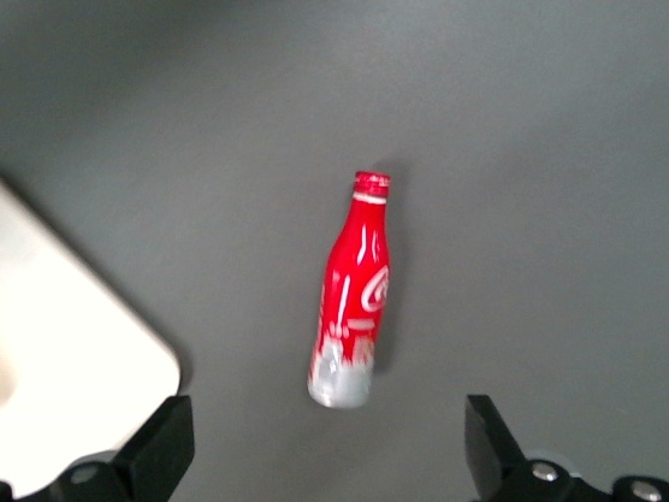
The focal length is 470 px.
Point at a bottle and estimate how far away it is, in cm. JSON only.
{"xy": [354, 291], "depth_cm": 32.7}
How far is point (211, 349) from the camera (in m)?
0.404
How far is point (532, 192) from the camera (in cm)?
38.4
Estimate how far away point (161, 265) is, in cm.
39.1
